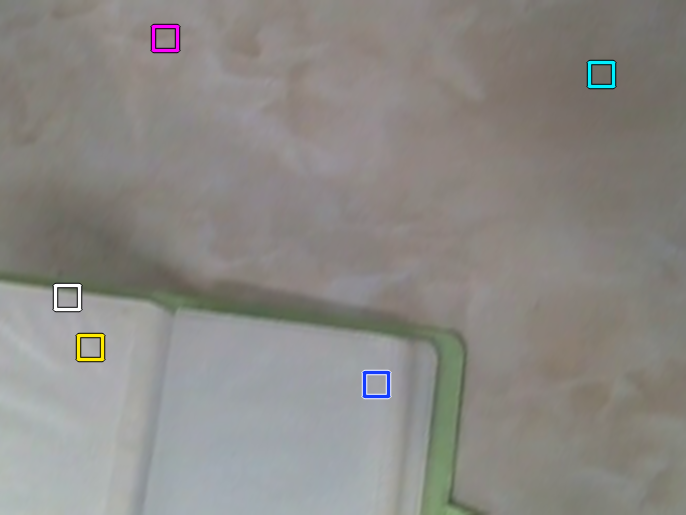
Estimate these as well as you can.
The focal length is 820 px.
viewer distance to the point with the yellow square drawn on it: 9.2in.
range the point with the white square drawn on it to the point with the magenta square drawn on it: 3.4in.
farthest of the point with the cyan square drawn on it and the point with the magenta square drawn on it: The point with the magenta square drawn on it.
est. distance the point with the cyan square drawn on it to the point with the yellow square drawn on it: 6.1in.
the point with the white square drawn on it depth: 9.1in.
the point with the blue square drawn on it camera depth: 8.0in.
